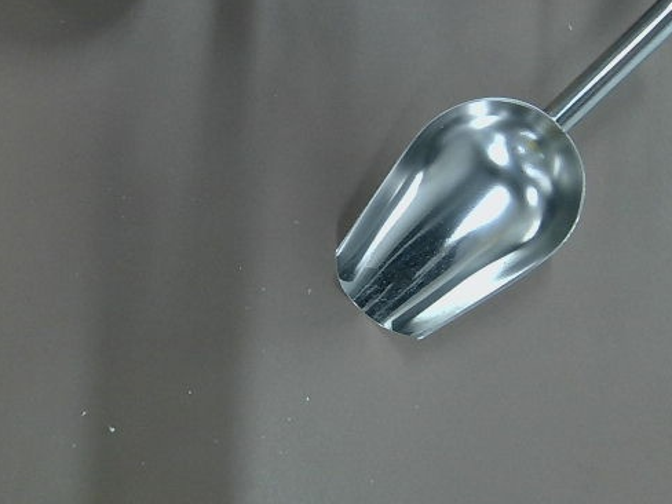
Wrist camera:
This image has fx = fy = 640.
the metal scoop @ (467, 214) camera distance:
360 millimeters.
Distance (the spot at (416, 33), the metal scoop @ (467, 214)):
116 millimeters.
camera-to-spot at (333, 117) distance:
382 millimeters.
the spot at (488, 10) range from camera:
386 millimeters.
the spot at (449, 79) range from camera:
385 millimeters.
